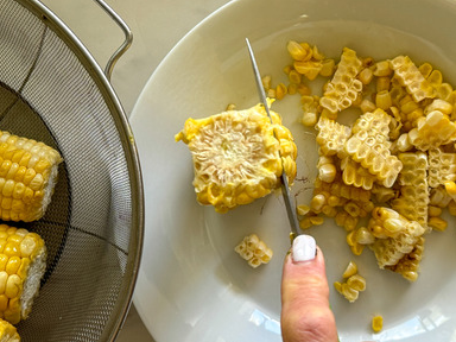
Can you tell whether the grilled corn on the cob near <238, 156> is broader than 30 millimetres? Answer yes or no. Yes
